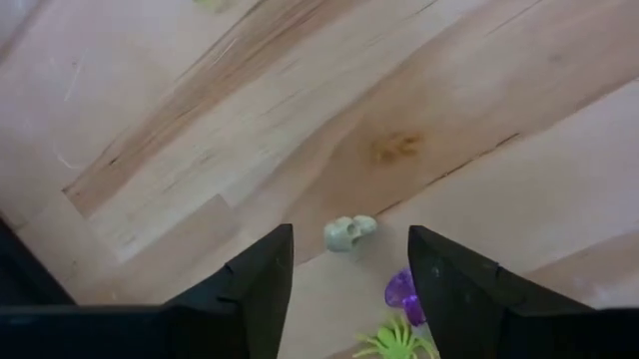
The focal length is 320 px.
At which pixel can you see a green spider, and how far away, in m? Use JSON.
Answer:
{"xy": [395, 343], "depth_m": 0.134}

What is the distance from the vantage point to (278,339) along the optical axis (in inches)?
3.36

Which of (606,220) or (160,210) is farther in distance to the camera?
(160,210)

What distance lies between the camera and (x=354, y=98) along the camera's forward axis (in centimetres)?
11.0

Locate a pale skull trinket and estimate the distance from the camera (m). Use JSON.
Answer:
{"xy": [349, 232], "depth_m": 0.122}

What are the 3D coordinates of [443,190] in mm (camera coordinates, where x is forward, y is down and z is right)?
(113, 3, 42)

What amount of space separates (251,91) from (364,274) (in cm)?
8.3

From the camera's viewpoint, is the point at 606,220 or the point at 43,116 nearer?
the point at 606,220

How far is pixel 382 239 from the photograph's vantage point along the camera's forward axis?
0.12 m

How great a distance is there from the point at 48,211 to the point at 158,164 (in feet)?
0.23

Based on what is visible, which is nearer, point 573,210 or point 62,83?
point 573,210

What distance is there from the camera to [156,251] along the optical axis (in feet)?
0.49

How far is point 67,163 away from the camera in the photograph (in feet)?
0.47

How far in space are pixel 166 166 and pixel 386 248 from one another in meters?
0.10

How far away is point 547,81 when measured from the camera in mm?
96

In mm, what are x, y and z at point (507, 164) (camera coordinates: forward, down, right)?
(106, -6, 61)

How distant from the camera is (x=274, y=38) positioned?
109 millimetres

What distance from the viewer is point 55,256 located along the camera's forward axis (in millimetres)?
163

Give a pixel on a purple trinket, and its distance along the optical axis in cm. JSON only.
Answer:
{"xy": [402, 291], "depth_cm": 12.6}

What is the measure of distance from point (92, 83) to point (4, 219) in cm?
9.7
